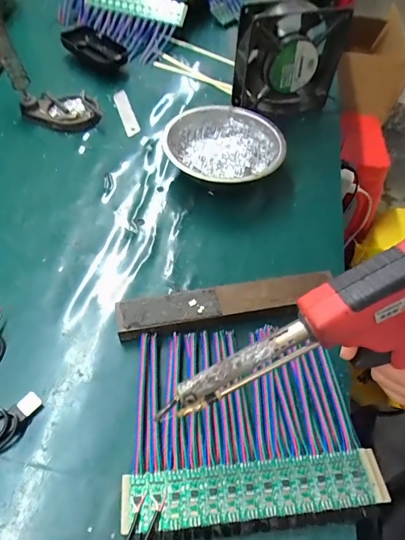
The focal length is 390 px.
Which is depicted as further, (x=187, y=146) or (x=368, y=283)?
(x=187, y=146)

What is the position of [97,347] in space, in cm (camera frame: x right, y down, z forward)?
(-8.4, 6.2, 31.2)

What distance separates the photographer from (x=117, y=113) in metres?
0.51

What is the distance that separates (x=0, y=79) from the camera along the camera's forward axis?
51.5 centimetres

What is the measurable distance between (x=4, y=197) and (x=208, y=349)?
270mm

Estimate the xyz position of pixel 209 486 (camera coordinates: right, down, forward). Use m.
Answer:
(0.004, 0.141, 0.254)

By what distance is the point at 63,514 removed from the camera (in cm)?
24.4

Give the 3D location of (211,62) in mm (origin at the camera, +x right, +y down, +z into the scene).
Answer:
(15, -349, 652)

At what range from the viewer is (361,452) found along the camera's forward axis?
0.27 meters

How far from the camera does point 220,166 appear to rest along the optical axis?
1.397ft

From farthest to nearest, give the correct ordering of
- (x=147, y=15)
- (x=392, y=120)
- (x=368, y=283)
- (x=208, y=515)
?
(x=392, y=120), (x=147, y=15), (x=208, y=515), (x=368, y=283)

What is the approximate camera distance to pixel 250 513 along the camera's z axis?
245 millimetres

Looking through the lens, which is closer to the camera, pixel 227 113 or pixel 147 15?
pixel 227 113

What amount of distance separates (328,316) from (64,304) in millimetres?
221

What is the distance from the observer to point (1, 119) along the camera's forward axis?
48.9cm

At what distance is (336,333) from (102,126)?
403 millimetres

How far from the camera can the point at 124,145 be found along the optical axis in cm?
47.3

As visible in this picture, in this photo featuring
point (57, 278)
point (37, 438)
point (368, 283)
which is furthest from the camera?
point (57, 278)

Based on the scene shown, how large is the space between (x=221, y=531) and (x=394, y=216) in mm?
1204

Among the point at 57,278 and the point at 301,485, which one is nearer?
the point at 301,485

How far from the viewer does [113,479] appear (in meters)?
0.26

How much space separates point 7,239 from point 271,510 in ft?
1.04

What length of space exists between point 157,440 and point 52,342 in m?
0.12
